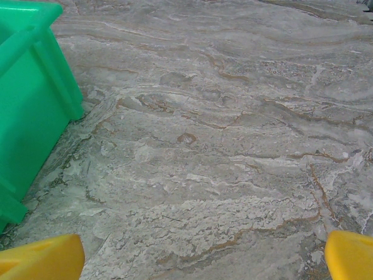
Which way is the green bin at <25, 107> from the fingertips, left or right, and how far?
11.2 cm left
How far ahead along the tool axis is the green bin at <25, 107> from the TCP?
8.2 cm
